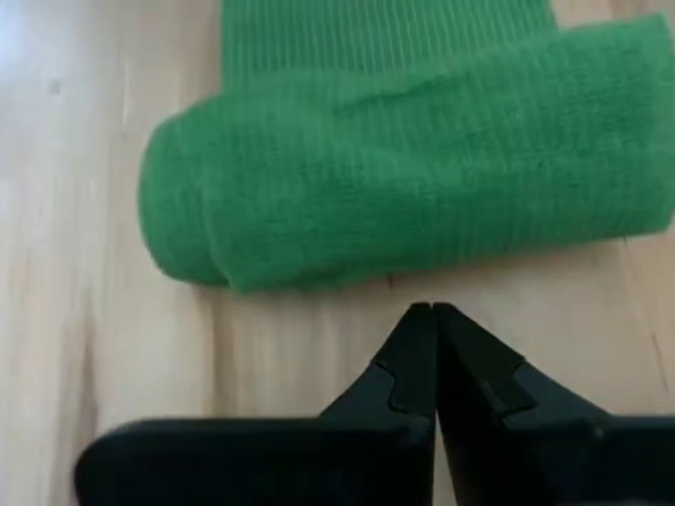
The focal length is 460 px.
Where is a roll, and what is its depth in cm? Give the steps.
Pixel: (414, 167)
Edge pixels: (397, 70), (428, 267)
Size in pixels = sqrt((428 - 397)^2 + (267 - 70)^2) = 199 px
True size: about 4.3 cm
Distance = focal length * true size / size in pixels = 460 * 4.3 / 199 = 9.9 cm
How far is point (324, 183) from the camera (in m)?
0.091
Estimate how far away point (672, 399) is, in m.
0.104
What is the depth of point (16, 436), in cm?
10.6
